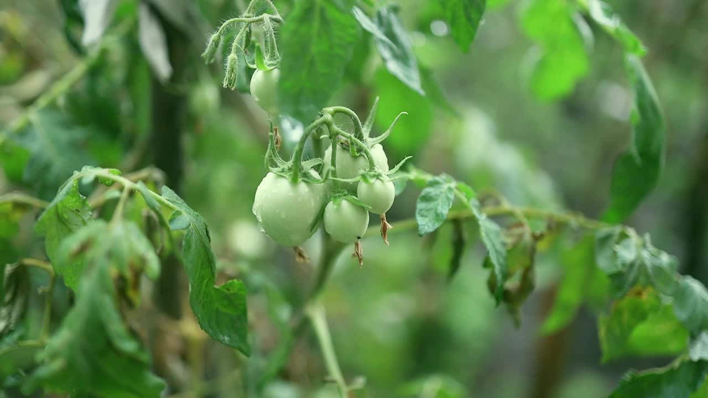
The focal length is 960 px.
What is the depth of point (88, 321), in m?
0.43
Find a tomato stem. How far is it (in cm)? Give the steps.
Location: (303, 141)
Edge pixels: (290, 181), (325, 113)
Span in pixels = √((325 − 290)² + (181 − 113)²) = 76 px
Real span ≈ 3.8 cm
Depth = focal length × real span / span in pixels = 960 × 3.8 / 76 = 48.0 cm
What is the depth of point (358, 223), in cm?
49.8
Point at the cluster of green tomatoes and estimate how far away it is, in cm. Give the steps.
Location: (323, 177)
Edge pixels: (253, 73), (386, 244)
Span in pixels = √((386 − 253)² + (244 − 73)²) = 217 px
Real span ≈ 11.2 cm
Depth = focal length × real span / span in pixels = 960 × 11.2 / 217 = 49.5 cm
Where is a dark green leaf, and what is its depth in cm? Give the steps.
Location: (203, 289)
Edge pixels: (165, 186), (247, 355)
Span in pixels = √((247 − 165)² + (355 − 186)²) = 188 px
Real span ≈ 10.2 cm
Depth = focal length × real span / span in pixels = 960 × 10.2 / 188 = 52.1 cm
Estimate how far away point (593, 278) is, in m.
0.70
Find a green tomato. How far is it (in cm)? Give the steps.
Location: (287, 208)
Edge pixels: (255, 190), (313, 221)
Span in pixels = √((313 − 255)² + (221 − 190)²) = 66 px
Real span ≈ 3.4 cm
Depth = focal length × real span / span in pixels = 960 × 3.4 / 66 = 49.5 cm
